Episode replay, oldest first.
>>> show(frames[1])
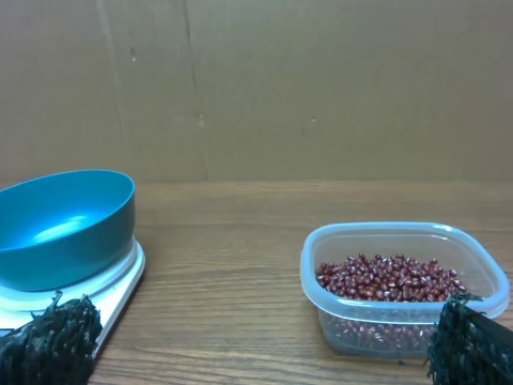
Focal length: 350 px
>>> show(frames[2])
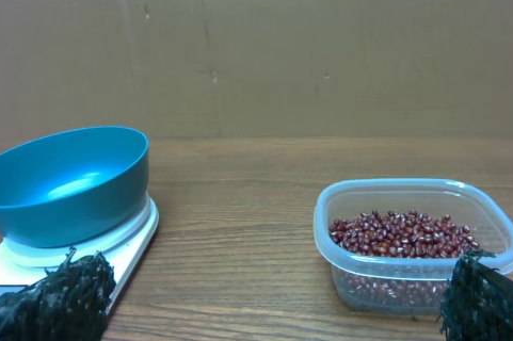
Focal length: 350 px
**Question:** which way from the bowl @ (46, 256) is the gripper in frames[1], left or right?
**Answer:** right

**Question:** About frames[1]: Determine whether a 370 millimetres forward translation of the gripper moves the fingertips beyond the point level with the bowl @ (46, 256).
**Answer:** yep

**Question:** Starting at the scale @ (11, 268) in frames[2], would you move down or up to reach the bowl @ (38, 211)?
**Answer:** up

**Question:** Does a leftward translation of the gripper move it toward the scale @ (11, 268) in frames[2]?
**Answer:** yep

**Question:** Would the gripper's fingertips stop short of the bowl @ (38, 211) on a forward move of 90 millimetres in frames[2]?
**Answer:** yep

